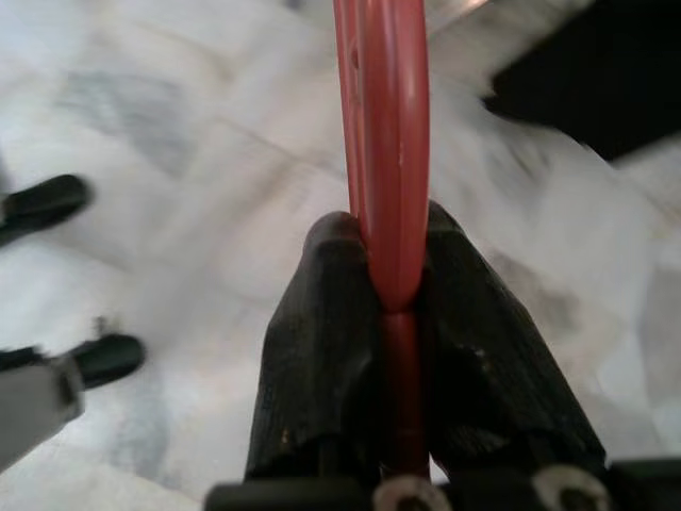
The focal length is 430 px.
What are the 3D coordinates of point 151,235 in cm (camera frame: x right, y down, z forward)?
(-32.3, -2.6, 73.2)

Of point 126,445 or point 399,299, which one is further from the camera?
point 126,445

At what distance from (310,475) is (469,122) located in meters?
0.94

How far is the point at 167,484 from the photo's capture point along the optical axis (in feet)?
2.19

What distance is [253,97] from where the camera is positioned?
833 mm

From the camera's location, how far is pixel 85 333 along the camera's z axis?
0.68 m

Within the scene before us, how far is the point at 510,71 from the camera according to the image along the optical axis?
2.662 feet

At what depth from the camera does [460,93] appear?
91.4 centimetres

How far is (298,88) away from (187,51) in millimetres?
221

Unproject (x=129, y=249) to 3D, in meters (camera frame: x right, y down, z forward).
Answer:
(-0.355, -0.003, 0.719)

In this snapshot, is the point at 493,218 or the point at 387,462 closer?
the point at 387,462

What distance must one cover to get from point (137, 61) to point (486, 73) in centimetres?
70.8

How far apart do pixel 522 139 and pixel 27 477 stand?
106.7cm

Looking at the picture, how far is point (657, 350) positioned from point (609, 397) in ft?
0.53

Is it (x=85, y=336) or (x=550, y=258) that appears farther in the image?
(x=550, y=258)

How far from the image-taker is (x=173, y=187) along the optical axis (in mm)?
757

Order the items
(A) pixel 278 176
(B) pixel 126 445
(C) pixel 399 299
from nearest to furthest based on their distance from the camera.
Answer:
1. (C) pixel 399 299
2. (B) pixel 126 445
3. (A) pixel 278 176

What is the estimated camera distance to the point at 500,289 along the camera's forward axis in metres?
0.06

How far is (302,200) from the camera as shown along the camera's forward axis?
0.81 m

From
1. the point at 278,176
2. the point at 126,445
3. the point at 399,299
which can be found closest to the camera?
the point at 399,299

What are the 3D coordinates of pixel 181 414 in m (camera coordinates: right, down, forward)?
(-0.257, 0.263, 0.692)

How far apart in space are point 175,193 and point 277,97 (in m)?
0.27

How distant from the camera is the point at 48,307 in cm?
67.4
